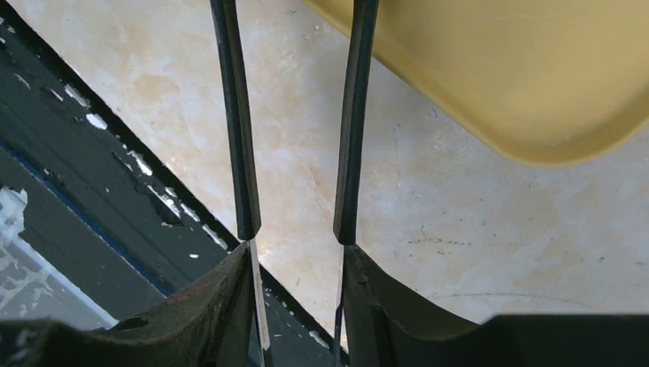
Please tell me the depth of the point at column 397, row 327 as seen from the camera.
6.6cm
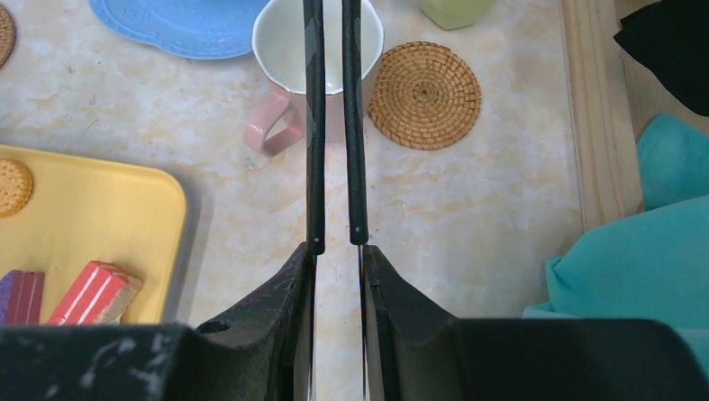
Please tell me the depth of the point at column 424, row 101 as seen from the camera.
35.5cm
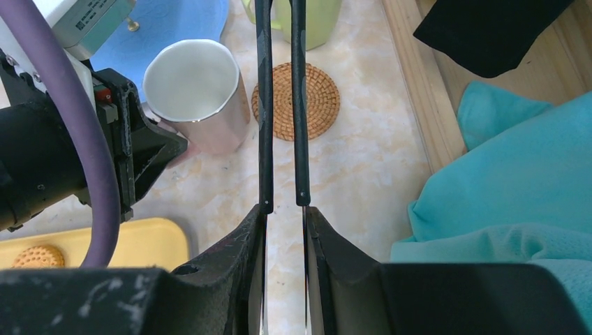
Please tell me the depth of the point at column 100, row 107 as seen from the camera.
15.7cm
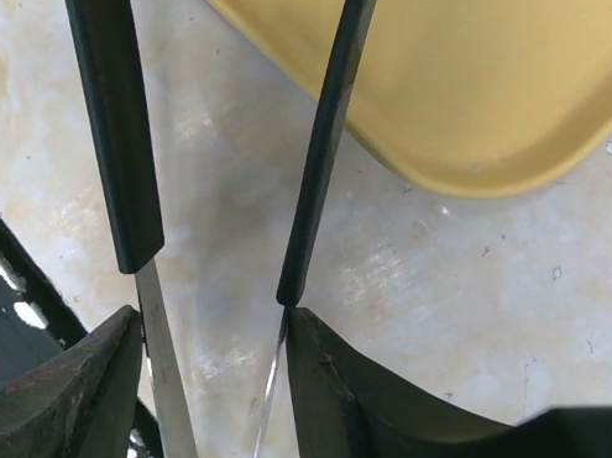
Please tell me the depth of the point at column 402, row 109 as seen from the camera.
15.0cm
